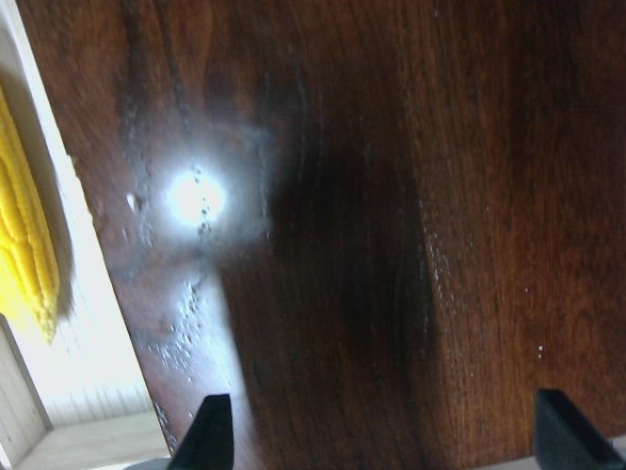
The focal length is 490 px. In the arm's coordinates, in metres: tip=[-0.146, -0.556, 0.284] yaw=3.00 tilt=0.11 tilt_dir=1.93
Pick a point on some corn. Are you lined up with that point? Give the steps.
Corn: at (26, 261)
Spot straight below the gripper: (358, 309)
Gap right in the image ~ -0.183 m
Gap up in the image ~ 0.016 m
Image right, in the arm's axes = (cos(yaw), sin(yaw)) = (cos(3.00), sin(3.00)) = (-0.990, 0.141)
Image up, in the arm's axes = (-sin(yaw), cos(yaw)) = (-0.141, -0.990)
Move = gap right * image right + gap up * image up = -0.183 * (-0.990, 0.141) + 0.016 * (-0.141, -0.990) = (0.179, -0.042) m
New position = tip + move = (-0.146, -0.556) + (0.179, -0.042) = (0.033, -0.598) m
Distance to move = sqrt(0.179**2 + (-0.042)**2) = 0.184 m
Lined up (within 0.02 m)? 0.184 >= 0.02, so no
